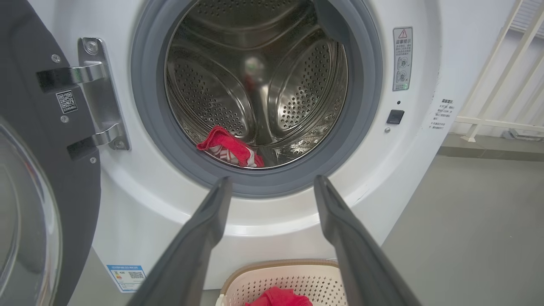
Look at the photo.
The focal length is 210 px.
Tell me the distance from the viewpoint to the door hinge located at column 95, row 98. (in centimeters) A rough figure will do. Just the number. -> 24
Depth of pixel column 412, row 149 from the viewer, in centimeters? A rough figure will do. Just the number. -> 34
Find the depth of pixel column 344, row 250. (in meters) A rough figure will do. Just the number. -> 0.07
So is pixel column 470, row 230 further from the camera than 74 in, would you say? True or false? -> false
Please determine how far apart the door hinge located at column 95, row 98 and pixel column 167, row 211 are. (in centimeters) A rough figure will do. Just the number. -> 20
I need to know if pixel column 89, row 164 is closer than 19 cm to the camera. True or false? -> false
